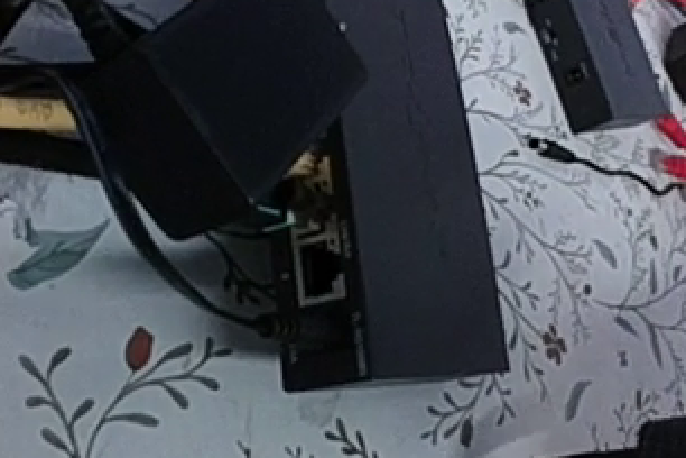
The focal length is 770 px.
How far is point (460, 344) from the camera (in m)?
0.219
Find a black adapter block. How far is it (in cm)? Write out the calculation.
Location: (207, 108)
Edge pixels: (173, 16), (281, 178)
Span in pixels = sqrt((281 - 173)^2 + (178 - 16)^2) = 195 px
Real span ≈ 3.3 cm
Distance from the camera = focal length * real span / span in pixels = 770 * 3.3 / 195 = 13.0 cm
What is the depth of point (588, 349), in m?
0.341
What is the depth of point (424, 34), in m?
0.255
